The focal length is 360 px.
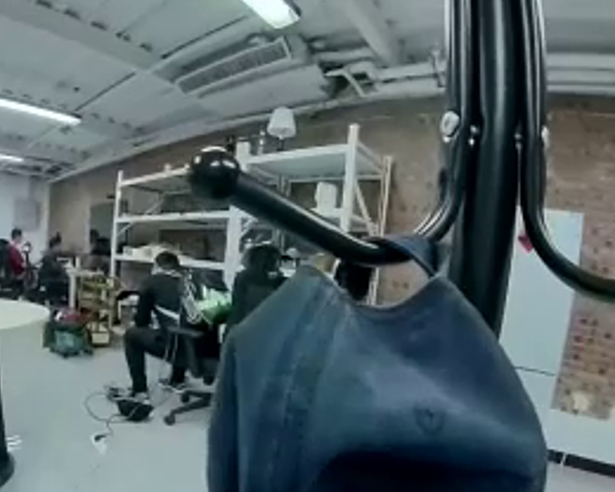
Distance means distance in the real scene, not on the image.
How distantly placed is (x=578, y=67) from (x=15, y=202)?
7.190 meters

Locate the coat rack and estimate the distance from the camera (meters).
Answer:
[486,83], 0.171 meters

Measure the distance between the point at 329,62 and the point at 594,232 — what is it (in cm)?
228.2

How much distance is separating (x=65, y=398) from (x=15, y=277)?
4132 mm

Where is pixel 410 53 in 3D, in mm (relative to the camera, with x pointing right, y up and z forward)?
(831, 1604, 2844)

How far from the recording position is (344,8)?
215.6cm

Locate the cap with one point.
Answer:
(367, 417)

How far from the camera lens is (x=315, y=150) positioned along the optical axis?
248.3cm

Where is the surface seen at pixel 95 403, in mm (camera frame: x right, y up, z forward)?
(-1451, -1015, 2039)

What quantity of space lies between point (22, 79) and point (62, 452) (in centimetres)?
399.8

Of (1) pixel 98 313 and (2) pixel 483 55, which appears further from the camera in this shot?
(1) pixel 98 313

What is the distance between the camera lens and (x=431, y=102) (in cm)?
277.4

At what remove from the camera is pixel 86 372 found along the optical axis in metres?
2.589

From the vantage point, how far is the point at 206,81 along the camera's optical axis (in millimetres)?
3088

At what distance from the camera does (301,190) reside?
10.817 ft

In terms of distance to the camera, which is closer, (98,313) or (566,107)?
(566,107)

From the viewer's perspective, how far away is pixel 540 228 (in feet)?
0.516

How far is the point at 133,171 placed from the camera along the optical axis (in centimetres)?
472.3

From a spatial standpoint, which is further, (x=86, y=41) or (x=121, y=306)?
(x=121, y=306)
